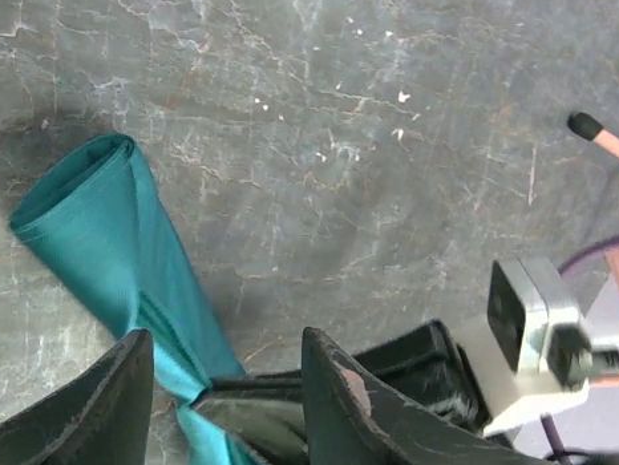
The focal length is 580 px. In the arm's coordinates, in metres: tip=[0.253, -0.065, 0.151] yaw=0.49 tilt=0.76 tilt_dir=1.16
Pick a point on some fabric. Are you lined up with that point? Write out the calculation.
Fabric: at (92, 223)
Where the gripper would land if lowered vertically: (73, 227)
Gap right in the picture ≈ 0.008 m
Gap up in the picture ≈ 0.000 m
Picture right, in the arm's axes = (cos(yaw), sin(yaw)) = (cos(0.49), sin(0.49)) = (0.882, 0.471)
Picture up, in the arm's axes = (-sin(yaw), cos(yaw)) = (-0.471, 0.882)
Move = gap right × picture right + gap up × picture up = 0.008 × (0.882, 0.471) + 0.000 × (-0.471, 0.882) = (0.007, 0.004) m
New position = tip + move = (0.253, -0.065) + (0.007, 0.004) = (0.260, -0.061) m
Distance to move = √(0.007² + 0.004²) = 0.008 m
Lined up (within 0.02 m)? 0.008 < 0.02, so yes
